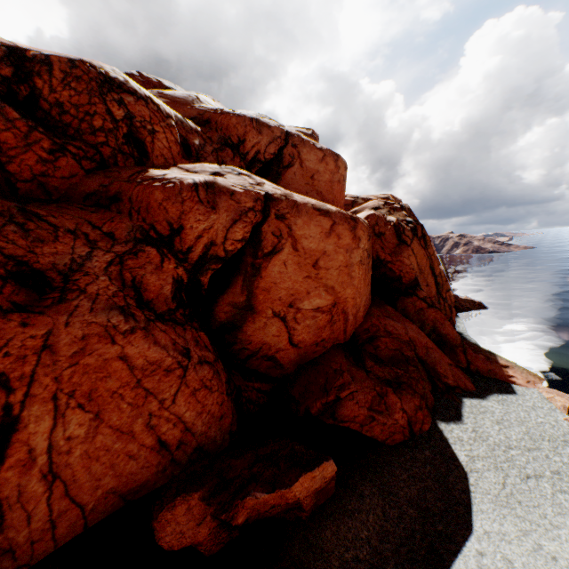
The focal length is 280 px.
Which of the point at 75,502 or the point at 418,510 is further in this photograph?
the point at 418,510

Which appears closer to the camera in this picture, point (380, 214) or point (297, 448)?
point (297, 448)

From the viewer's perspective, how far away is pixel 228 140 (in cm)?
2555

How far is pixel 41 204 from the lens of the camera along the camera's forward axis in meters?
12.1

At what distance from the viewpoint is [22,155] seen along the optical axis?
13312 mm

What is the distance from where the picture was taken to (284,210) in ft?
57.1

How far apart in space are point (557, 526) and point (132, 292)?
1862 centimetres

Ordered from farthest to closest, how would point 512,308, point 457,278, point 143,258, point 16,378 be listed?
1. point 457,278
2. point 512,308
3. point 143,258
4. point 16,378

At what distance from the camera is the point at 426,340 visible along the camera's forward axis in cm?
1959

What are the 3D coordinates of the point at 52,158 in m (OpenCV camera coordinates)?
(-11.37, -6.18, 13.97)

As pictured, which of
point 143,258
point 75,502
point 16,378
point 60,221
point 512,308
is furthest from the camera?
point 512,308

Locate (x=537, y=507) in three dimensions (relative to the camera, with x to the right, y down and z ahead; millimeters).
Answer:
(9710, 8550, 10922)

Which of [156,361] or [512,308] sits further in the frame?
[512,308]

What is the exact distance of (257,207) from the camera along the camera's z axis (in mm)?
16156

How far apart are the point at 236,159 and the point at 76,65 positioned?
494 inches

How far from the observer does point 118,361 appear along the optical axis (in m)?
10.5

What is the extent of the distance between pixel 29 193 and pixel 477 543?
2338 centimetres

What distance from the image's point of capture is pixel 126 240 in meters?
13.1

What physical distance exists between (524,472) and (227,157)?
2813 cm

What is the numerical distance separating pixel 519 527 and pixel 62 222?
20.7 m

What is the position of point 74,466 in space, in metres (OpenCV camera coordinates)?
(-6.95, 6.01, 9.41)

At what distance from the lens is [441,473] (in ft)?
39.8

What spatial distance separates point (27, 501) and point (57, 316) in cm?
563
